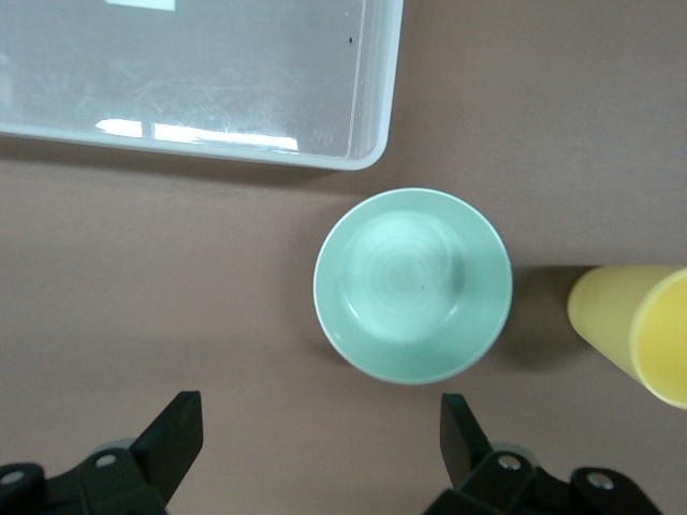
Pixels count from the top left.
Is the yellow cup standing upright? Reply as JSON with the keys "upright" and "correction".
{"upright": false, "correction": "The yellow cup is lying on its side."}
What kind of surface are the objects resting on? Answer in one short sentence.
They are resting on a plain, flat, brownish-grey surface.
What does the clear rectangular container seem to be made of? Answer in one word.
Plastic
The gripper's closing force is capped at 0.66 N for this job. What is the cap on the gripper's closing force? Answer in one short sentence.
The closing force is capped at 0.66 N.
the depth at the surface at (102, 354), in cm? Answer in JSON.
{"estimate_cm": 29.9}
